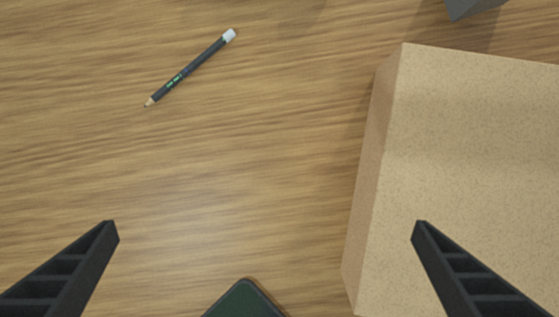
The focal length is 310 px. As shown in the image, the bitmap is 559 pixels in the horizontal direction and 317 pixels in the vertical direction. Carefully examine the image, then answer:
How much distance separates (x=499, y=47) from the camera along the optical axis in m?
0.259

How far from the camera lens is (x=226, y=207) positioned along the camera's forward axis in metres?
0.280

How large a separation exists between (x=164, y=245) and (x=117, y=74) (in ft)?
0.529

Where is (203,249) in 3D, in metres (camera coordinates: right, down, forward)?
(-0.069, 0.082, 0.283)

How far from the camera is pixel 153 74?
0.919 feet

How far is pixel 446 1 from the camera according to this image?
25.6 cm

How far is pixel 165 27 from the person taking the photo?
278mm

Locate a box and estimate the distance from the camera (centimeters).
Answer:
(504, 189), 19.3 centimeters

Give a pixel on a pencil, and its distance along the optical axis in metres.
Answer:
(191, 67), 0.270 metres

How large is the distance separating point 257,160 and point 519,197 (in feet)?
0.618

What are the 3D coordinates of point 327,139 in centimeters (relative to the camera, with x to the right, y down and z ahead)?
(4.2, -1.7, 27.2)

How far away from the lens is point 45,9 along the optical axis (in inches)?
11.21

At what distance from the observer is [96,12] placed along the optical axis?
0.923 ft

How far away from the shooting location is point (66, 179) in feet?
0.950
